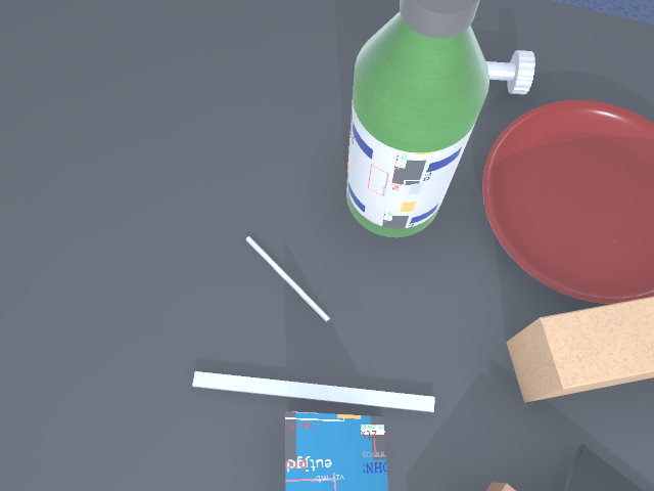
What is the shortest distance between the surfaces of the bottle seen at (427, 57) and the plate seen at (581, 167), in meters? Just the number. 0.024
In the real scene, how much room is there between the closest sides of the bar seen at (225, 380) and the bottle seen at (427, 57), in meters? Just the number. 0.097
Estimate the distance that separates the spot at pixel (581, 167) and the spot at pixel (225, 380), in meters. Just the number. 0.267
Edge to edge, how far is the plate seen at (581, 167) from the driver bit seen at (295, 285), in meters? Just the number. 0.114
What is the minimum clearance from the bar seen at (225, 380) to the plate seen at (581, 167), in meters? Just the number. 0.093
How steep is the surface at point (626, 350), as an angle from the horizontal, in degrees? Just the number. 0
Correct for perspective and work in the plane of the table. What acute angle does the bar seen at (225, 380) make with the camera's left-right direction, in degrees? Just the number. 6
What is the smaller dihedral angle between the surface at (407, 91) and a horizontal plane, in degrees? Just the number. 63
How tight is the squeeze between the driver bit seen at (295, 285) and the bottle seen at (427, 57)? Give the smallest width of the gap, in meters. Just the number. 0.058
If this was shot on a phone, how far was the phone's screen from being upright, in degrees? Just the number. 69
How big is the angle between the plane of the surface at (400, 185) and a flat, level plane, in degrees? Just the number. 90
